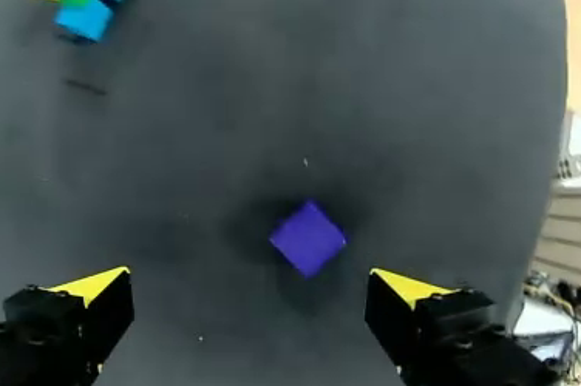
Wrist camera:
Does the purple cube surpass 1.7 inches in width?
no
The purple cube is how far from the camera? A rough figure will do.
I'd estimate 6 inches.
